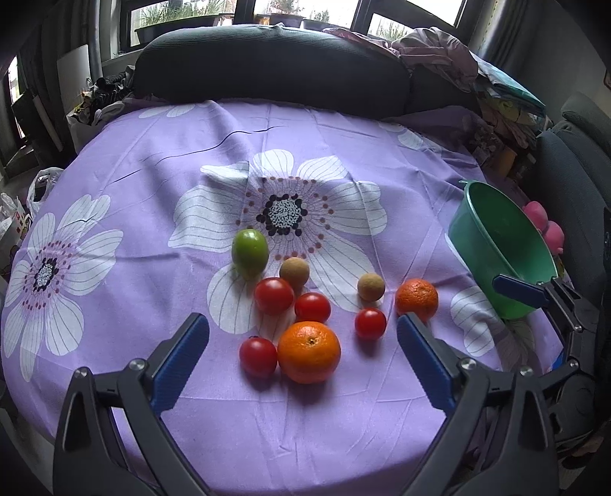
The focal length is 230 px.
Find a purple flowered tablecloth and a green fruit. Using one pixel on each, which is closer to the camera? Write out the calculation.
Purple flowered tablecloth: pixel (115, 160), depth ≈ 25.9 cm
Green fruit: pixel (249, 252), depth ≈ 19.1 cm
Comparison: 19.1 < 25.9
Answer: green fruit
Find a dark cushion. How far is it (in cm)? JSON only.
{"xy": [267, 69], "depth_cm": 42.5}
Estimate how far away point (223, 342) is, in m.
0.154
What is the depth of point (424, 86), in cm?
47.9
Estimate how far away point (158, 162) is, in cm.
25.9
